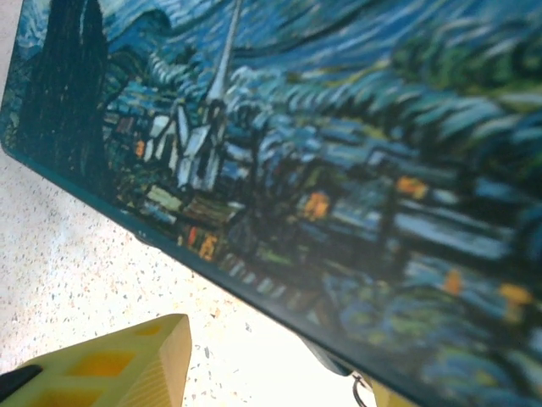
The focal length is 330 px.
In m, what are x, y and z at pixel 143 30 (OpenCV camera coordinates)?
(-0.024, -0.033, 0.062)

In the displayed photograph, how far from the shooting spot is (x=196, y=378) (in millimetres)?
146

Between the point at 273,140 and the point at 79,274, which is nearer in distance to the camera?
the point at 273,140

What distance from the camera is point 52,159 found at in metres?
0.080

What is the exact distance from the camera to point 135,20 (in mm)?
64

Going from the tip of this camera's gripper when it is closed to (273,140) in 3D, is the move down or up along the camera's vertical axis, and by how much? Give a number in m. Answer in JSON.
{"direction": "up", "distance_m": 0.043}

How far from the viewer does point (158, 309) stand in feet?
0.542

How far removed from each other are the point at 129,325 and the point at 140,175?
0.148 metres

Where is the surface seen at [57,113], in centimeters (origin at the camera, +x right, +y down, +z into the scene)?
(-5.3, -2.3, 8.1)

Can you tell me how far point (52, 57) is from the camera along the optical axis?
0.085m

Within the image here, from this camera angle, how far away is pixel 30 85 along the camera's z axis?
92 mm

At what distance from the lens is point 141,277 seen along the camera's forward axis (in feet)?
0.579

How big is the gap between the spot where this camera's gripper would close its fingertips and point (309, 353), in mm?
31

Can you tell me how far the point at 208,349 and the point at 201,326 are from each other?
0.034 feet

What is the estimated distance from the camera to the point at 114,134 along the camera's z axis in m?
0.065

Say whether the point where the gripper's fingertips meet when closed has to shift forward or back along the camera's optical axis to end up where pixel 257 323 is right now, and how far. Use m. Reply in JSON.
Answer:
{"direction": "forward", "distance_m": 0.037}

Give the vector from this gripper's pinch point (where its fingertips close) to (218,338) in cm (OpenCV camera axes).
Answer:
(-2.4, 2.1, 4.8)

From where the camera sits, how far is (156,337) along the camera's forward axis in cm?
7.6

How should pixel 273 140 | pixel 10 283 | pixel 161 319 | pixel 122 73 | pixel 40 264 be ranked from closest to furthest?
pixel 273 140
pixel 122 73
pixel 161 319
pixel 40 264
pixel 10 283

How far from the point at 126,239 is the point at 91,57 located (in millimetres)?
133

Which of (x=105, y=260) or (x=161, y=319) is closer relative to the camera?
(x=161, y=319)

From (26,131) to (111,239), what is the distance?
0.117 metres

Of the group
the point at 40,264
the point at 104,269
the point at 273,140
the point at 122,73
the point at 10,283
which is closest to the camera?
the point at 273,140

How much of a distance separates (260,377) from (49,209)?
0.219m

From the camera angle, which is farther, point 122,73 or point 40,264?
point 40,264

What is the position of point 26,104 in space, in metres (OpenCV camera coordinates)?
(-0.069, -0.029, 0.092)

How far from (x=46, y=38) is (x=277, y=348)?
122mm
